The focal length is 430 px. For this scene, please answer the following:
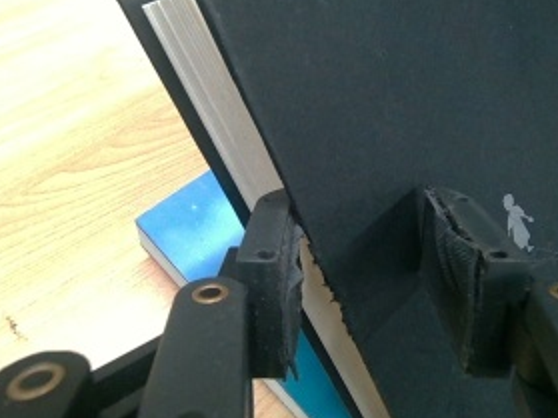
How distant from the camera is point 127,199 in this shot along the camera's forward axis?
0.854 ft

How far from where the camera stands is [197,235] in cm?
21.6

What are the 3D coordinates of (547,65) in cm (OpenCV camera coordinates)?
(8.9, -4.8, 13.6)

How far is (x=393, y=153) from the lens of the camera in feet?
0.30

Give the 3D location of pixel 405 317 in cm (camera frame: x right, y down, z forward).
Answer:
(2.9, 2.5, 9.8)

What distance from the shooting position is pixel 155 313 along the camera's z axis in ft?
0.77

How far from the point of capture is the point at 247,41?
76 millimetres

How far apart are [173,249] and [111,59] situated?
16.8cm

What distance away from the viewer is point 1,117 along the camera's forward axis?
27.6 centimetres

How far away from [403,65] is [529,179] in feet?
0.20

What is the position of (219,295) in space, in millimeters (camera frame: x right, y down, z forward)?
(-9, 13, 67)

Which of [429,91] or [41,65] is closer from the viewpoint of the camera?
[429,91]

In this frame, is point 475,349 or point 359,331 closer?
point 475,349

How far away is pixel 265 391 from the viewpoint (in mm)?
222

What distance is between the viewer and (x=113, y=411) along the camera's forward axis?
0.198 feet

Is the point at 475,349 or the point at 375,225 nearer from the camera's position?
the point at 475,349

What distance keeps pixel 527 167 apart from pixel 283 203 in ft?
0.27

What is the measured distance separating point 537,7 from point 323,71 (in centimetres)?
10.0

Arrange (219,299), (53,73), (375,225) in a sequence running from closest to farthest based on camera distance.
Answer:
(219,299) < (375,225) < (53,73)

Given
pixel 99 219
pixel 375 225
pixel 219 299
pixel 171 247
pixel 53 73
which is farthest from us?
pixel 53 73

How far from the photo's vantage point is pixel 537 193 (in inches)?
4.98

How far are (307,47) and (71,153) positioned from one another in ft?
0.75
